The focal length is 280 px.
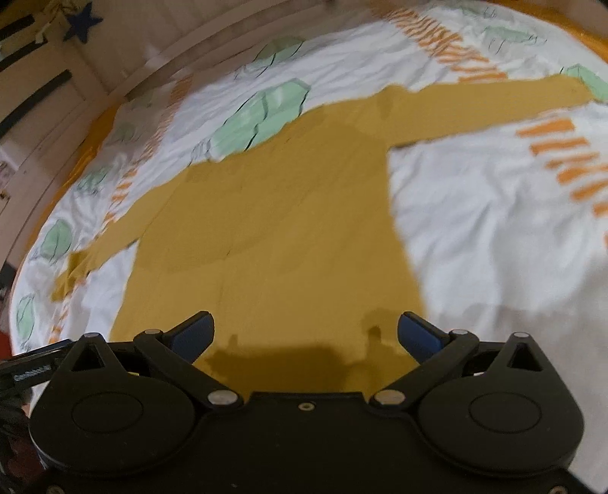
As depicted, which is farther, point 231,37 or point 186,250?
point 231,37

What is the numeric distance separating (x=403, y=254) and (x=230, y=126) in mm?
509

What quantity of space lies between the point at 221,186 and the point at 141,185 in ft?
1.095

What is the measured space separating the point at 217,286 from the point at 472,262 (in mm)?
252

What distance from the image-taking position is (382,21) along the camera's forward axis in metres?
0.673

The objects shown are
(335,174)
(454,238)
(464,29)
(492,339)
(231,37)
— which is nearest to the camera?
(492,339)

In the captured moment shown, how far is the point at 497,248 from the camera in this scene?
0.191 m

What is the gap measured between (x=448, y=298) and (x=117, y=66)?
1.692 meters

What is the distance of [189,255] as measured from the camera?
0.354 m

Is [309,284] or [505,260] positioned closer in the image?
[505,260]

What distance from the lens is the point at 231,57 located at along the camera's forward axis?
39.74 inches

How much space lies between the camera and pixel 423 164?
285 millimetres

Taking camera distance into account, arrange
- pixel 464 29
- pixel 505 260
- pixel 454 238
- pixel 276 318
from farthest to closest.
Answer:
1. pixel 464 29
2. pixel 276 318
3. pixel 454 238
4. pixel 505 260

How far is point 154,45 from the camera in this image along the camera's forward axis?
96.4 centimetres

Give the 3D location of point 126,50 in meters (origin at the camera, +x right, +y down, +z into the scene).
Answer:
(-0.926, -1.009, 0.943)

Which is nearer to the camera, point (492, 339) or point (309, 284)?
point (492, 339)

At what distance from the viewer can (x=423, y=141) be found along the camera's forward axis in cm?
30.6

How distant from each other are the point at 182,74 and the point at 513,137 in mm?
1389

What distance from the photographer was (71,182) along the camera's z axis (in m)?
0.762

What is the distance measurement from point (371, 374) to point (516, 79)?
1.613ft

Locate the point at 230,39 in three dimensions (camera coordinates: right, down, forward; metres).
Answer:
(-0.362, -0.979, 1.019)

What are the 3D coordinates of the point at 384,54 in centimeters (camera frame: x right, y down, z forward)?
(17.0, -43.3, 50.4)

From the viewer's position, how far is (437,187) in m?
0.259
